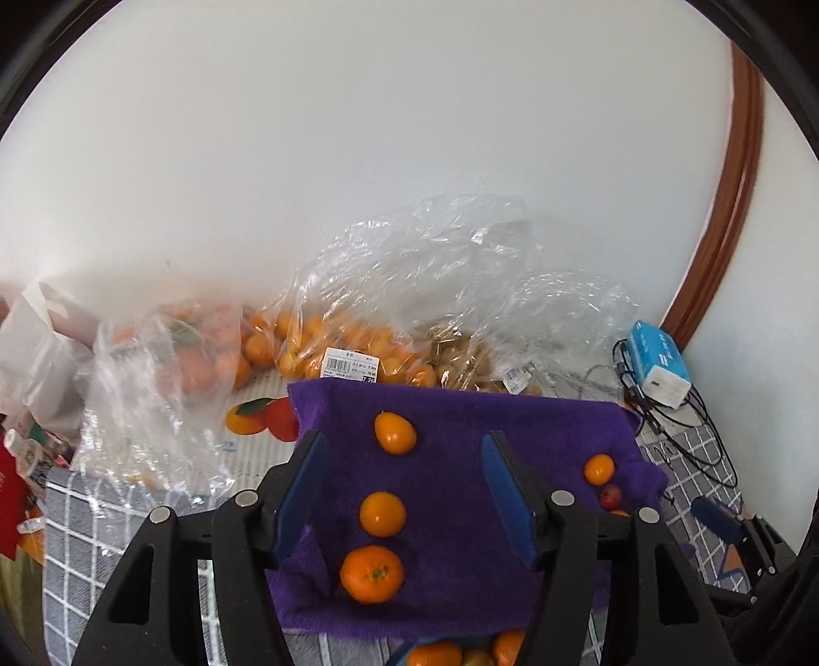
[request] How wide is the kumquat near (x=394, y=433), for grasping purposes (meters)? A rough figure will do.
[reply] 0.04 meters.
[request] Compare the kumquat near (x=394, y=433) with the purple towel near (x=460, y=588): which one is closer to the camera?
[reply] The purple towel.
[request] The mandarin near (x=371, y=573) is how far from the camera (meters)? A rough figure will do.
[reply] 0.16 meters.
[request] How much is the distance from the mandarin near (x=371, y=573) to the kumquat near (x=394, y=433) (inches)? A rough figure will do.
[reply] 5 inches.
